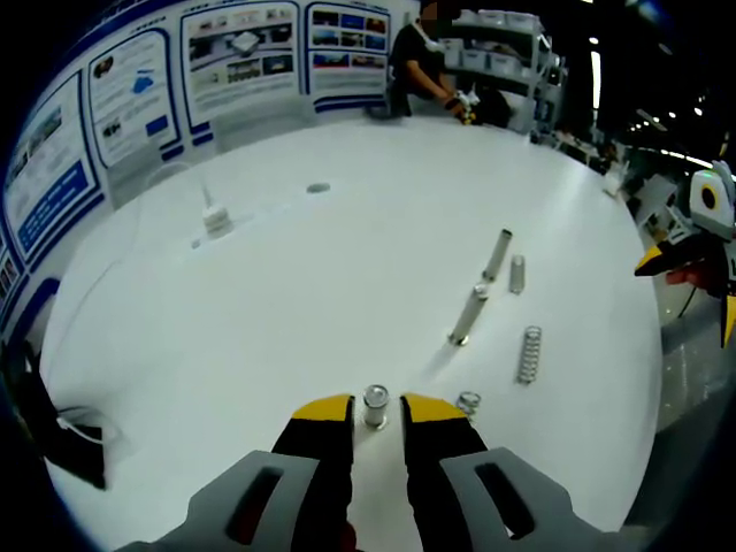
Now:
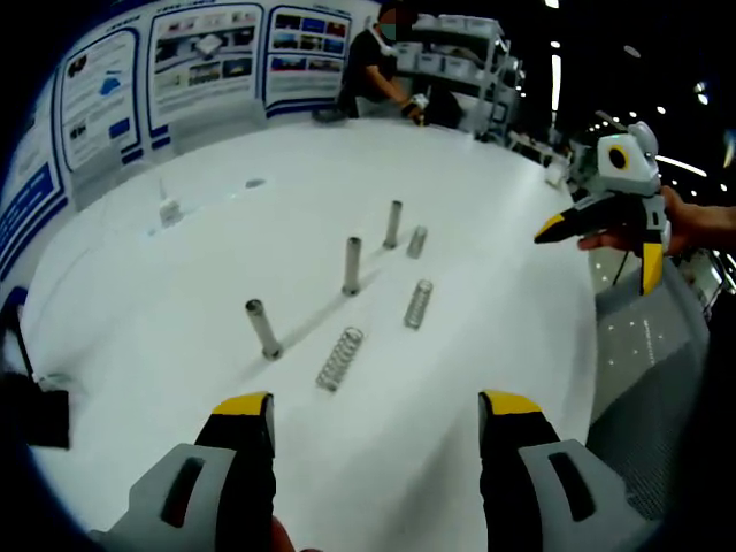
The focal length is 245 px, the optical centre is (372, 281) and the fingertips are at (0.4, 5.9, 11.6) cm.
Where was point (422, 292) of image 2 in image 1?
[531, 340]
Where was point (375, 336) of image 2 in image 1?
[490, 397]
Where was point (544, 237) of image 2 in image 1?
[643, 270]
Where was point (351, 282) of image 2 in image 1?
[461, 331]
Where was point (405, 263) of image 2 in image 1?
[508, 301]
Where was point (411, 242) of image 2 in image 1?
[510, 273]
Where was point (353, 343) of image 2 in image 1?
[472, 408]
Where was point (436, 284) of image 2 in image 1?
[544, 328]
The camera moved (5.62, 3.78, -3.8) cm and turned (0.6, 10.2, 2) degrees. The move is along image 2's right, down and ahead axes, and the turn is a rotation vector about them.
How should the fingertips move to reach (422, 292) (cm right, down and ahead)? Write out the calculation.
Match in image 1: (531, 340)
Lens distortion: too large to triangulate
Depth ~ 22.8 cm
Right of the camera = (x - centre x) * depth / focal length = (422 - 372) * 22.8 / 245 = 4.7 cm
Down from the camera = (y - centre y) * depth / focal length = (292 - 281) * 22.8 / 245 = 1.0 cm
Offset = (right, down, depth) - fingertips = (4.7, 1.0, 22.8) - (0.4, 5.9, 11.6) = (4.3, -4.9, 11.2) cm
Is that point where the fingertips would close? no
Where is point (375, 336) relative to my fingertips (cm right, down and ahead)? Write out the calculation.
Match in image 1: (490, 397)
Lens distortion: too large to triangulate
Depth ~ 19.9 cm
Right of the camera = (x - centre x) * depth / focal length = (375 - 372) * 19.9 / 245 = 0.2 cm
Down from the camera = (y - centre y) * depth / focal length = (336 - 281) * 19.9 / 245 = 4.5 cm
Offset = (right, down, depth) - fingertips = (0.2, 4.5, 19.9) - (0.4, 5.9, 11.6) = (-0.2, -1.4, 8.3) cm
Is that point where the fingertips would close? no
